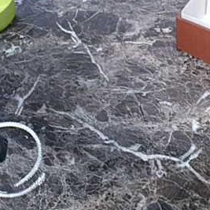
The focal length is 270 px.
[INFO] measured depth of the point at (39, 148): 326 mm
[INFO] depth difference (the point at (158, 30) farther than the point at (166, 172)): 116 mm
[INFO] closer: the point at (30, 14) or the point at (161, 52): The point at (161, 52)
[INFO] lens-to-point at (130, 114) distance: 332 mm
